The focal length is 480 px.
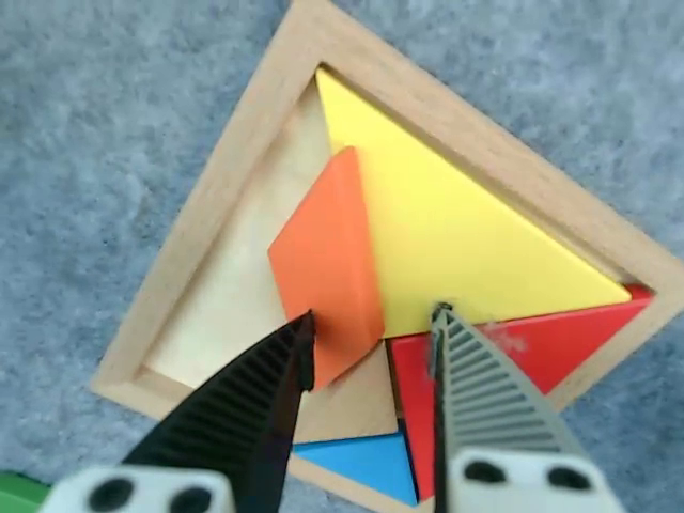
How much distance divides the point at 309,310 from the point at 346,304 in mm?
12

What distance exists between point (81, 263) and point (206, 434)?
0.063 metres

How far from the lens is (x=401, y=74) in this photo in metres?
0.093

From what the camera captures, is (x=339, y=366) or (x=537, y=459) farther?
(x=339, y=366)

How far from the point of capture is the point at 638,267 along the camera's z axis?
0.112 meters

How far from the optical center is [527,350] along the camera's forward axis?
12.6 centimetres

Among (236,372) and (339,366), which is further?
(339,366)

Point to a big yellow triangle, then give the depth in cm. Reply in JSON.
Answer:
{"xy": [460, 235], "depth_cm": 11.2}

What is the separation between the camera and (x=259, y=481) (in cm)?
8.4

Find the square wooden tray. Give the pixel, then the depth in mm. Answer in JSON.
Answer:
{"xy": [223, 182], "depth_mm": 108}

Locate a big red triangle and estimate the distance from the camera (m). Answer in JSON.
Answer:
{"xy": [534, 341], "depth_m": 0.124}

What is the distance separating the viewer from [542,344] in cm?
12.5

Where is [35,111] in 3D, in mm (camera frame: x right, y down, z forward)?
(-67, -32, 105)

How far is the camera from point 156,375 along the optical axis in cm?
13.9

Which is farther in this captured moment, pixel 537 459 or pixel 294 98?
pixel 294 98

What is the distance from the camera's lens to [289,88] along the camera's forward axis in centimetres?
9.7

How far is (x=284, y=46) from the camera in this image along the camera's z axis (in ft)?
0.306

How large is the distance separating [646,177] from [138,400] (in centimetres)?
14.3

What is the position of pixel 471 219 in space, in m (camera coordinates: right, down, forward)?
(0.029, -0.009, 0.110)

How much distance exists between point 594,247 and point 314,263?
0.212ft
